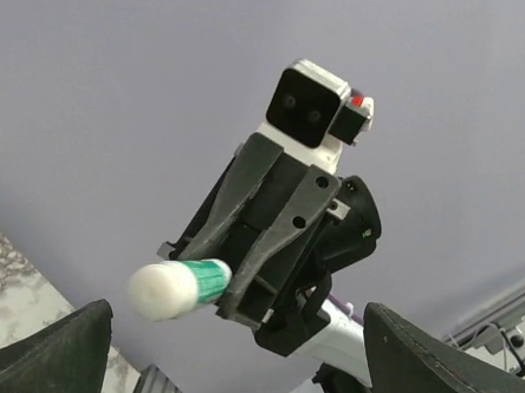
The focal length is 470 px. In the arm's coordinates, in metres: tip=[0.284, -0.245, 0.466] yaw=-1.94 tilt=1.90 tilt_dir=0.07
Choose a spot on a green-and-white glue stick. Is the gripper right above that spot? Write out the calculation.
Green-and-white glue stick: at (181, 288)
Spot straight below the gripper: below the image
Gap right in the image ≈ -0.018 m
Gap up in the image ≈ -0.003 m
Image right, in the arm's axes = (cos(yaw), sin(yaw)) = (cos(-1.94), sin(-1.94)) = (-0.361, -0.933)
Image up, in the arm's axes = (-sin(yaw), cos(yaw)) = (0.933, -0.361)
Move = gap right × image right + gap up × image up = -0.018 × (-0.361, -0.933) + (-0.003) × (0.933, -0.361) = (0.004, 0.018) m
Target = tip + move = (0.284, -0.245) + (0.004, 0.018) = (0.288, -0.227) m
Length of the move = √(0.004² + 0.018²) = 0.018 m
Lined up (within 0.02 m)? 0.018 < 0.02, so yes
